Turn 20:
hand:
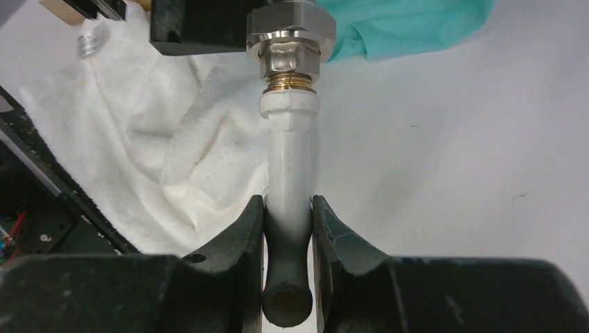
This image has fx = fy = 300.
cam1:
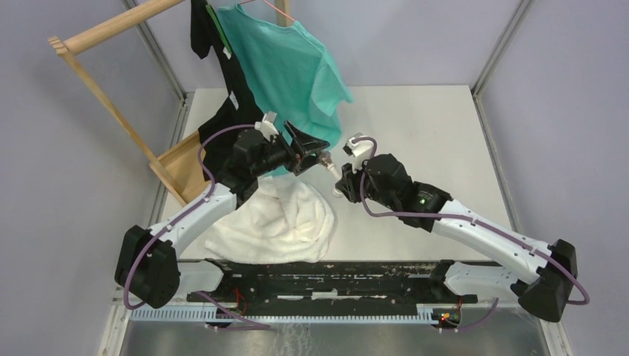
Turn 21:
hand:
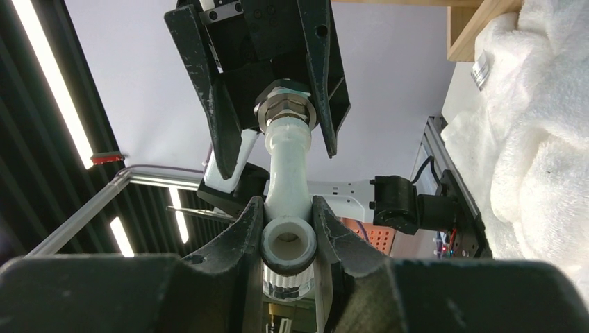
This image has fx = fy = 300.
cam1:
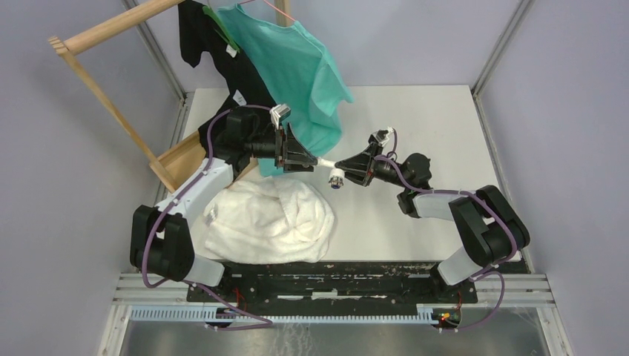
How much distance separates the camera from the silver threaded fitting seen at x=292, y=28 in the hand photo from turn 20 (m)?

0.117 metres

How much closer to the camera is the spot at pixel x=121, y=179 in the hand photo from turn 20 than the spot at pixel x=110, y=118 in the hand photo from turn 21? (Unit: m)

0.539 metres

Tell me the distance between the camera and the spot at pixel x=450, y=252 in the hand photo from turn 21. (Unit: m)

0.509 metres

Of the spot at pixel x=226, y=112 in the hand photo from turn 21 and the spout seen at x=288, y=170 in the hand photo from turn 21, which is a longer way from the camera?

the spot at pixel x=226, y=112 in the hand photo from turn 21

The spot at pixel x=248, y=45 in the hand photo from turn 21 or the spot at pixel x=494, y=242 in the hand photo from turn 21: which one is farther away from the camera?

the spot at pixel x=494, y=242 in the hand photo from turn 21

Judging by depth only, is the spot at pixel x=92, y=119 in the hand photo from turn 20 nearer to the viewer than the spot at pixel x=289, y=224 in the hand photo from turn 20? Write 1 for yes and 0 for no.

0

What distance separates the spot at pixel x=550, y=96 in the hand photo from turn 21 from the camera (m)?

0.201 metres

